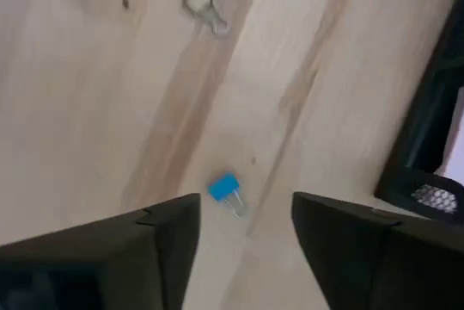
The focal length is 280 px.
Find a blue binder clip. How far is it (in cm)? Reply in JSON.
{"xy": [224, 186], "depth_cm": 15.0}
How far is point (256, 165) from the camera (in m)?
0.153
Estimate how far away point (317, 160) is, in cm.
15.9
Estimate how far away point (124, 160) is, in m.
0.141
